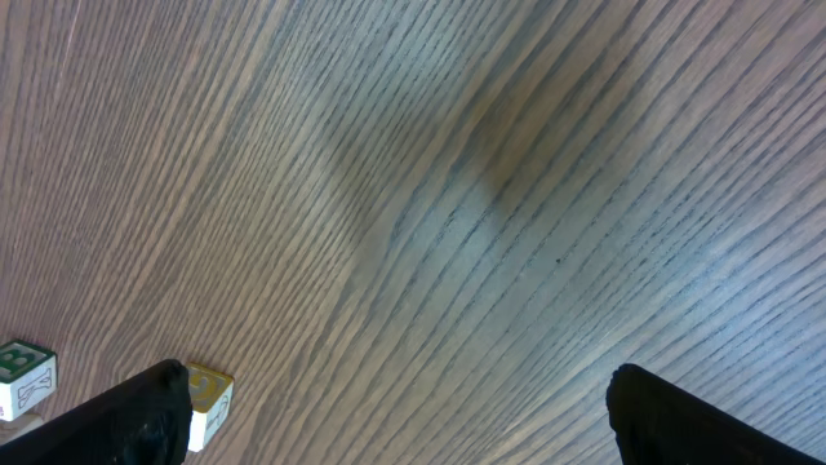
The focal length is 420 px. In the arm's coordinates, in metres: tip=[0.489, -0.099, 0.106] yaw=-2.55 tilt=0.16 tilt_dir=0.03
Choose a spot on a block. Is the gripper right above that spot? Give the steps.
Block: at (27, 361)
Spot straight below the gripper: (441, 227)
Error right in the picture ~ -0.253 m
Error up in the picture ~ -0.099 m
Picture right, in the arm's axes = (cos(yaw), sin(yaw)) = (cos(-2.55), sin(-2.55)) = (-0.830, -0.558)
Picture up, in the arm's axes = (-sin(yaw), cos(yaw)) = (0.558, -0.830)
Move = error right * picture right + error up * picture up = -0.253 * (-0.830, -0.558) + (-0.099) * (0.558, -0.830) = (0.155, 0.223) m
Goal = tip + move = (0.489, -0.099) + (0.155, 0.223) = (0.644, 0.124) m
Length of the move = sqrt(0.155**2 + 0.223**2) = 0.272 m
Lined up (within 0.02 m)? 0.272 >= 0.02, so no
